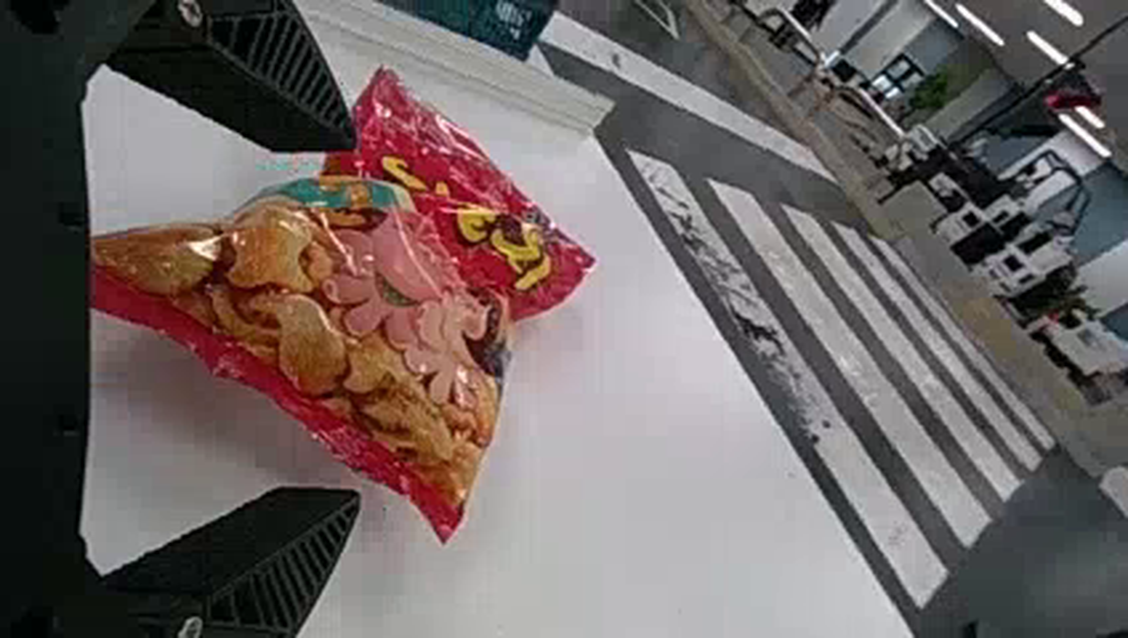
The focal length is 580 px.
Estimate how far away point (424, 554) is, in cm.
25.3
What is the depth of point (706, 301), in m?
2.39
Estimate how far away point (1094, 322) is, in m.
6.99
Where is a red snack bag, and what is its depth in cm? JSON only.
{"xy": [312, 293], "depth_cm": 21.9}
